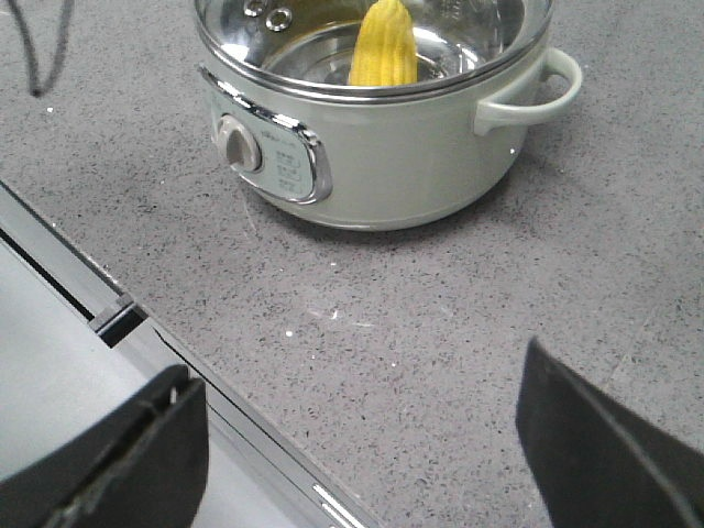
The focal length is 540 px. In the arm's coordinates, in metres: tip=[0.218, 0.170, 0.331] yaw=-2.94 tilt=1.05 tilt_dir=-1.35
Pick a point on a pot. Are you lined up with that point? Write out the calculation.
Pot: at (418, 144)
Where the gripper would land, going straight down: below the image
Gap right in the image ≈ 0.034 m
Gap up in the image ≈ 0.204 m
Image right, in the arm's axes = (cos(yaw), sin(yaw)) = (cos(-2.94), sin(-2.94)) = (-0.980, -0.200)
Image up, in the arm's axes = (-sin(yaw), cos(yaw)) = (0.200, -0.980)
Move = gap right × image right + gap up × image up = 0.034 × (-0.980, -0.200) + 0.204 × (0.200, -0.980) = (0.007, -0.207) m
New position = tip + move = (0.218, 0.170) + (0.007, -0.207) = (0.225, -0.037) m
Distance to move = √(0.007² + (-0.207)²) = 0.207 m
Lined up (within 0.02 m)? 0.207 ≥ 0.02, so no
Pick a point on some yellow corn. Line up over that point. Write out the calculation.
Yellow corn: at (384, 45)
Where the gripper would land, going straight down: below the image
Gap right in the image ≈ 0.019 m
Gap up in the image ≈ 0.319 m
Image right, in the arm's axes = (cos(yaw), sin(yaw)) = (cos(-2.94), sin(-2.94)) = (-0.980, -0.200)
Image up, in the arm's axes = (-sin(yaw), cos(yaw)) = (0.200, -0.980)
Move = gap right × image right + gap up × image up = 0.019 × (-0.980, -0.200) + 0.319 × (0.200, -0.980) = (0.045, -0.316) m
New position = tip + move = (0.218, 0.170) + (0.045, -0.316) = (0.263, -0.146) m
Distance to move = √(0.045² + (-0.316)²) = 0.319 m
Lined up to begin with (within 0.02 m)? 0.319 ≥ 0.02, so no
